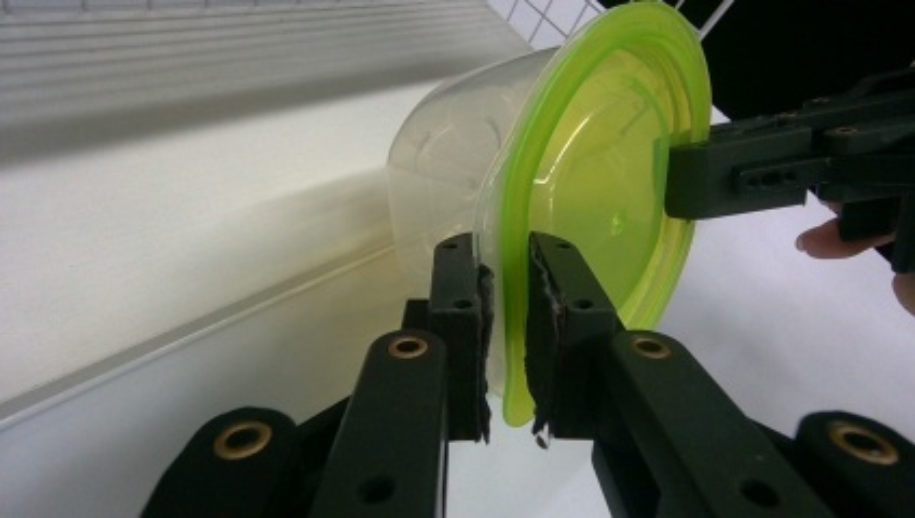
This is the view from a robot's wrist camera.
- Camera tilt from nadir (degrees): 41
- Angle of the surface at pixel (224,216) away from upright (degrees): 90
